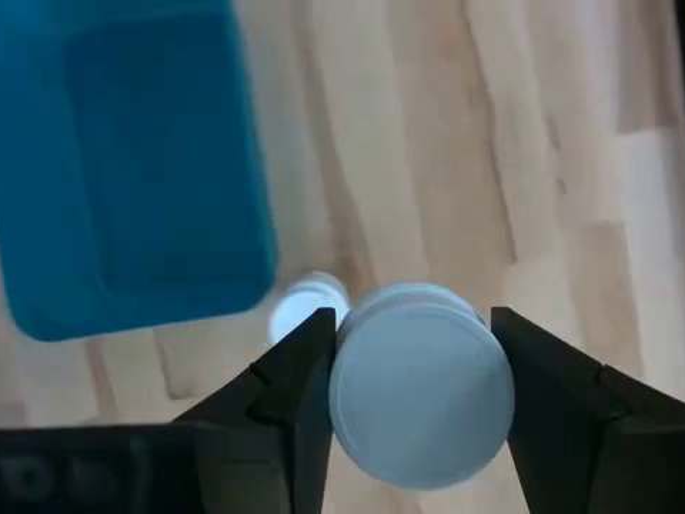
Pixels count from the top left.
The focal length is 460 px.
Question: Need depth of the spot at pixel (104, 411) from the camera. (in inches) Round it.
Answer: 12 in, roughly.

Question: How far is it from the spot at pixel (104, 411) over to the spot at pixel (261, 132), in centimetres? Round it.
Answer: 20 cm or so.

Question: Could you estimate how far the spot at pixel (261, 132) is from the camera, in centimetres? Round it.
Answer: The depth is 29 cm.

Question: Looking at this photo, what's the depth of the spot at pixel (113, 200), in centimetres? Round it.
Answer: It's roughly 30 cm from the lens.

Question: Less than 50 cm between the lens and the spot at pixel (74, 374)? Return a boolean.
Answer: True

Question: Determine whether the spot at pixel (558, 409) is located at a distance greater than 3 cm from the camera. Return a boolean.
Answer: True

